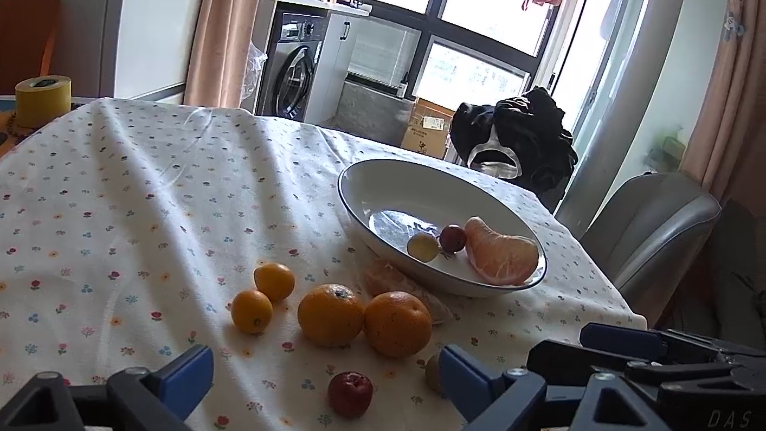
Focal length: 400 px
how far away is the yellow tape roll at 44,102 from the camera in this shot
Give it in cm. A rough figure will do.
38
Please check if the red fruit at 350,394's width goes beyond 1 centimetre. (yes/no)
yes
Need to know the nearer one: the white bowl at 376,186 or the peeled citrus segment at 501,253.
peeled citrus segment
